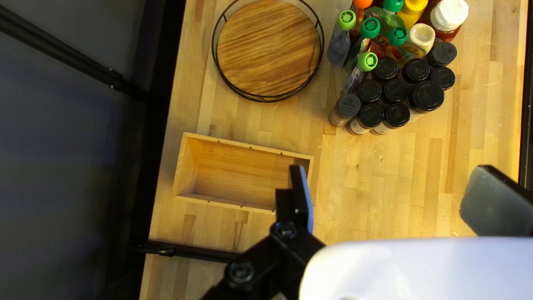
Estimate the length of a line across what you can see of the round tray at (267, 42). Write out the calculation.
True span ≈ 24.7 cm
Opposite edges: (211, 51), (323, 51)
Apparent span = 323 − 211 = 112 px
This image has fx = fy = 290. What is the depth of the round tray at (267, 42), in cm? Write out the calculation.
Depth = focal length × true span / apparent span = 290 × 24.7 / 112 = 64.0 cm
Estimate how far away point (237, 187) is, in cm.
63.6
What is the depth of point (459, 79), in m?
0.631
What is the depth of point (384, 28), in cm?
52.2
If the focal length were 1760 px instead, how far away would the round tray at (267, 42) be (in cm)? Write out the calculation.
Depth = focal length × true span / apparent span = 1760 × 24.7 / 112 = 388.1 cm
